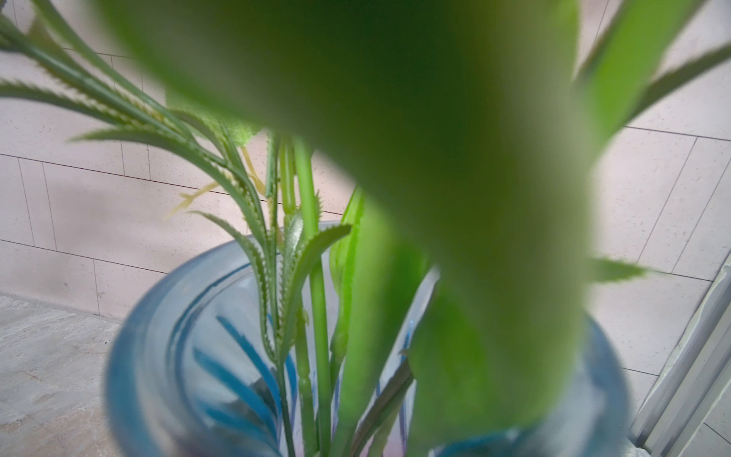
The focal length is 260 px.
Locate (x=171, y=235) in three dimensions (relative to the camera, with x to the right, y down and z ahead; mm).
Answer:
(-245, -1, 338)

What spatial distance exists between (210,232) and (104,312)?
0.186 m

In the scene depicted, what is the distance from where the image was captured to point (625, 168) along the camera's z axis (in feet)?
0.900

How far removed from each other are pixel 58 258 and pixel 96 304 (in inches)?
2.88

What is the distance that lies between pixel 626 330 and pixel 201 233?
21.06 inches

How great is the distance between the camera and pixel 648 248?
29.1cm

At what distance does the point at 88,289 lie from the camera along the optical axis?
345mm

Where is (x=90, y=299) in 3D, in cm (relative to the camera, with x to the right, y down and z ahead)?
(-36.3, 7.9, 34.7)

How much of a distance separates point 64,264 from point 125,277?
7.9 cm

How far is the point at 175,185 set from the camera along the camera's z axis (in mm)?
326

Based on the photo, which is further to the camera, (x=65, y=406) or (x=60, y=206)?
(x=60, y=206)

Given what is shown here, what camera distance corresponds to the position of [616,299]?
29.8 cm

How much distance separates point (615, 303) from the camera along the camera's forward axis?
0.979ft

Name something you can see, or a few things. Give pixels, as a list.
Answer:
- blue vase (130, 356)

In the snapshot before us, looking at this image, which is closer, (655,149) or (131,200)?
(655,149)

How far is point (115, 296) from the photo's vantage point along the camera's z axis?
0.346 m

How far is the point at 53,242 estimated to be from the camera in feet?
1.100
